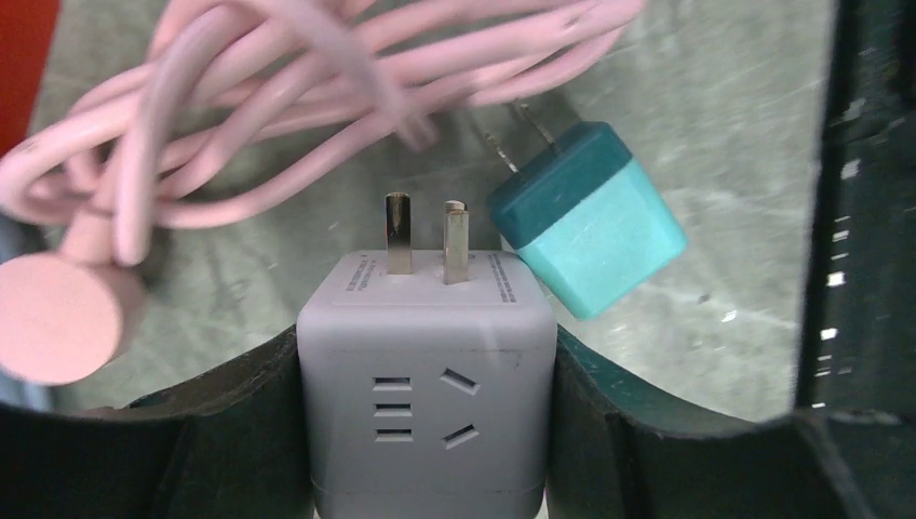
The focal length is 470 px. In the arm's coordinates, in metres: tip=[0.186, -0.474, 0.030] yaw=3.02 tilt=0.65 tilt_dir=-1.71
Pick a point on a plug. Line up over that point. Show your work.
Plug: at (428, 323)
Where the gripper would land: (437, 317)
Gap right in the picture ≈ 0.000 m
Gap up in the picture ≈ 0.016 m
Picture right, in the arm's axes = (cos(yaw), sin(yaw)) = (cos(3.02), sin(3.02)) = (-0.993, 0.121)
Picture up, in the arm's axes = (-sin(yaw), cos(yaw)) = (-0.121, -0.993)
Move = gap right × picture right + gap up × picture up = 0.000 × (-0.993, 0.121) + 0.016 × (-0.121, -0.993) = (-0.002, -0.016) m
New position = tip + move = (0.186, -0.474) + (-0.002, -0.016) = (0.184, -0.490) m
Distance to move = √((-0.002)² + (-0.016)²) = 0.016 m
Lined up before the move (within 0.02 m)? 0.016 < 0.02, so yes
